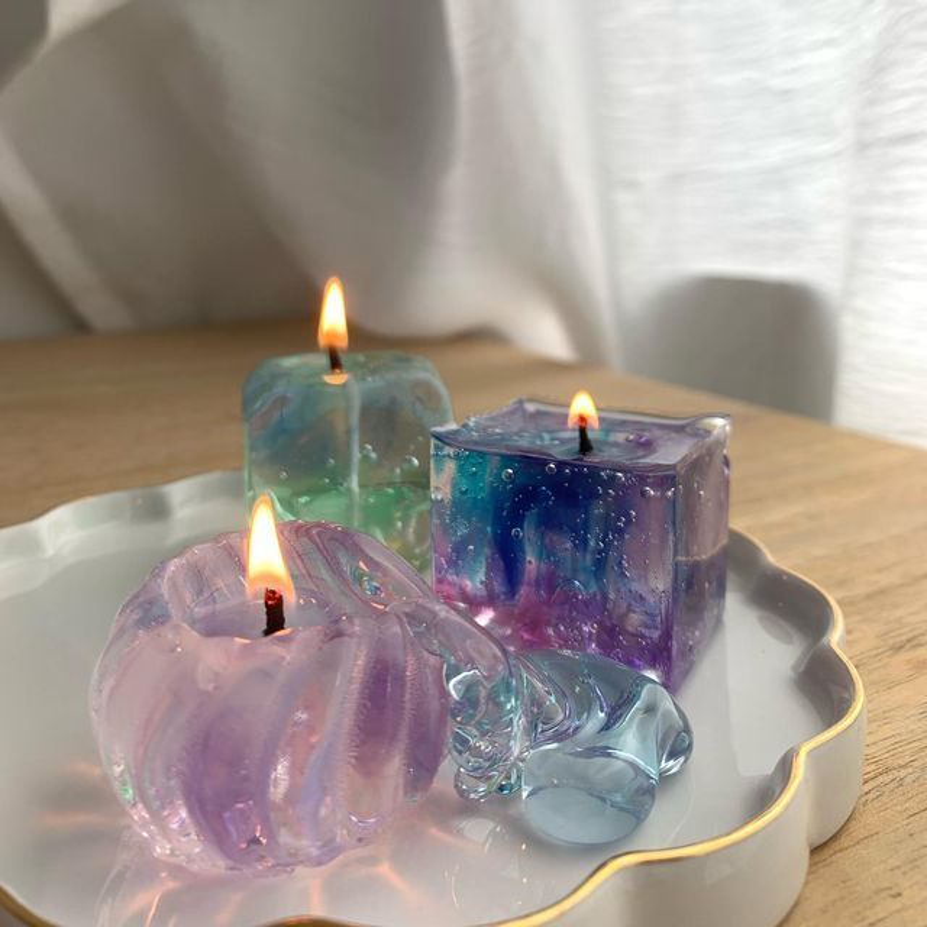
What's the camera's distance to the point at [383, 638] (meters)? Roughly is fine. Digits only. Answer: 0.28
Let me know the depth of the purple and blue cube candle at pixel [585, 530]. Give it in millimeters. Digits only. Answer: 330
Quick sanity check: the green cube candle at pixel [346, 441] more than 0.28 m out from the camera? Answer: yes
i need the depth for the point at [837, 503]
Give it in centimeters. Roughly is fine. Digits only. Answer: 47
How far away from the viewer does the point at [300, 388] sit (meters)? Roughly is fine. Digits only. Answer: 0.39
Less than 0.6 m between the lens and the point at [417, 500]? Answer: yes
